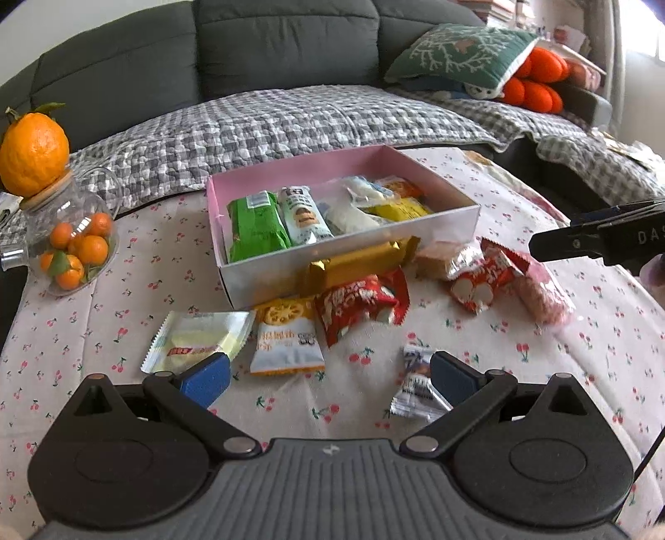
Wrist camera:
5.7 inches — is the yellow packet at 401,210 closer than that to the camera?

no

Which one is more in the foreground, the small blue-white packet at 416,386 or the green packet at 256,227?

the small blue-white packet

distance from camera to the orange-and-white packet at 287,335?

approximately 21.4 centimetres

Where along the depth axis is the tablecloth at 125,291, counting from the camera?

approximately 27.6 centimetres

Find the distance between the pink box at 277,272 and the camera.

approximately 23.6 centimetres

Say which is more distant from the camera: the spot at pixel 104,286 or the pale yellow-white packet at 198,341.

the spot at pixel 104,286

